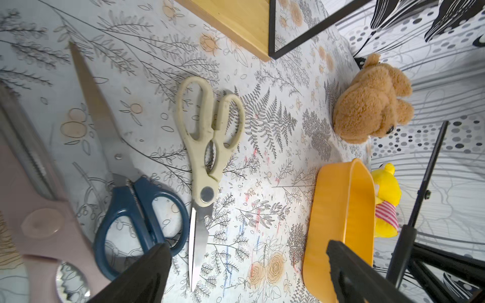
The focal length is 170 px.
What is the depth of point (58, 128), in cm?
11.4
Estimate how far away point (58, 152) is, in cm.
11.3
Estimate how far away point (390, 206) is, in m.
0.461
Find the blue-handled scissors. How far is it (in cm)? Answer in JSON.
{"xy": [123, 206], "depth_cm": 12.4}
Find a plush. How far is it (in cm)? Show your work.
Position in the image: (369, 110)
Endpoints: (348, 88), (399, 124)
Apparent size = sqrt((399 - 348)^2 + (124 - 88)^2) = 62 px
Physical size: about 12.4 cm
Distance = focal length * physical size / apparent size = 170 * 12.4 / 62 = 34.0 cm
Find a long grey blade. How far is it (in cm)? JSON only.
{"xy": [115, 148], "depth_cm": 13.0}
